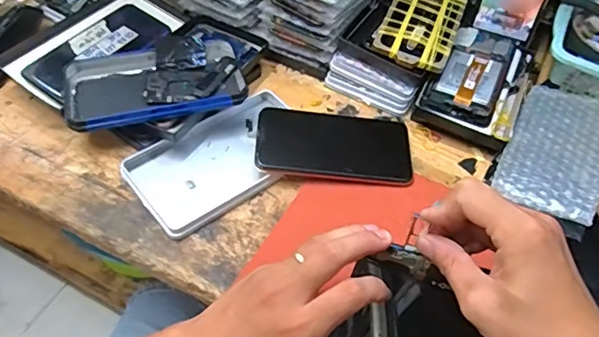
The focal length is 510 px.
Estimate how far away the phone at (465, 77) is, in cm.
57.9
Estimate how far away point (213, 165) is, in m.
0.506
